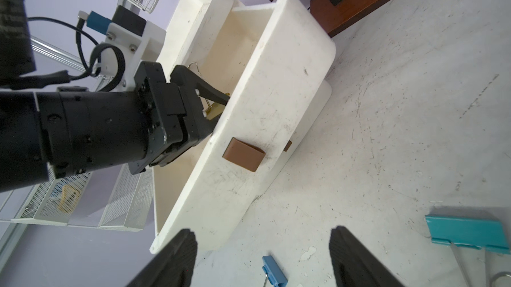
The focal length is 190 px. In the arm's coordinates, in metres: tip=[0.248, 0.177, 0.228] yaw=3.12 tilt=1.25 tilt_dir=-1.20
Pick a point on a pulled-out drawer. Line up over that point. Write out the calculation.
Pulled-out drawer: at (274, 89)
Going straight down, the gripper lands at: (411, 258)
Offset right in the picture ~ -0.004 m
Offset up in the picture ~ 0.112 m
Picture right, in the arm's axes = (cos(yaw), sin(yaw)) = (cos(3.12), sin(3.12)) = (-1.000, 0.022)
Picture up, in the arm's axes = (-sin(yaw), cos(yaw)) = (-0.022, -1.000)
Move = offset right * picture right + offset up * picture up = -0.004 * (-1.000, 0.022) + 0.112 * (-0.022, -1.000) = (0.002, -0.112) m
New position = tip + move = (0.248, 0.177) + (0.002, -0.112) = (0.250, 0.065) m
Distance to move = sqrt(0.002**2 + (-0.112)**2) = 0.112 m
Lined up to begin with (within 0.02 m)? 0.112 >= 0.02, so no
